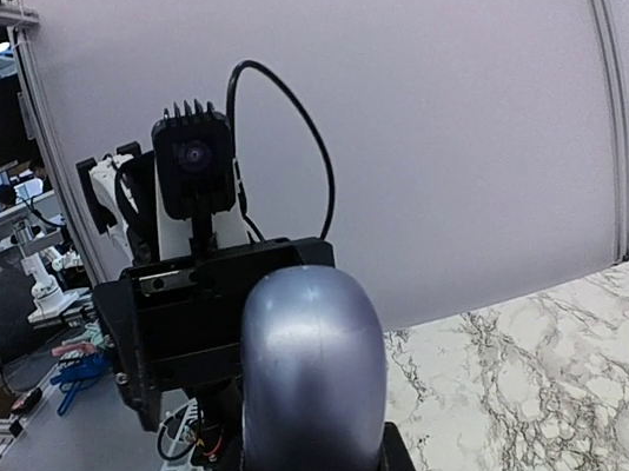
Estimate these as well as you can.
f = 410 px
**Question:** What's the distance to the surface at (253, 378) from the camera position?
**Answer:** 6.7 centimeters or so.

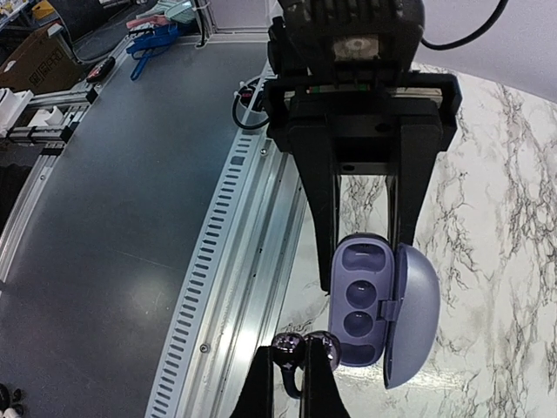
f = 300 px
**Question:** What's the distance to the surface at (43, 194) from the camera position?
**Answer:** 46.4 centimeters or so.

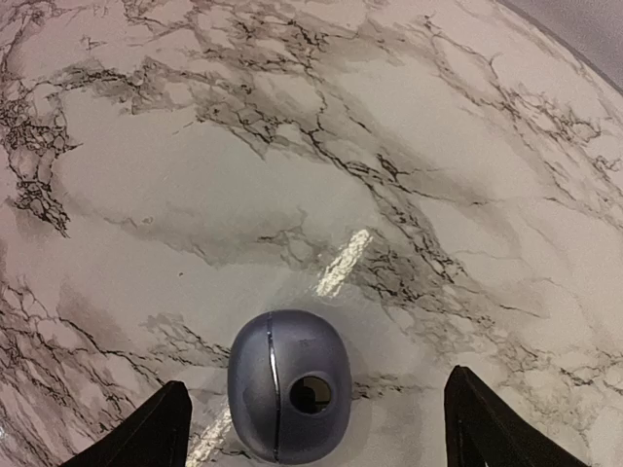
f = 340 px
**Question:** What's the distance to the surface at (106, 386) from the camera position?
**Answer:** 13.7 centimeters or so.

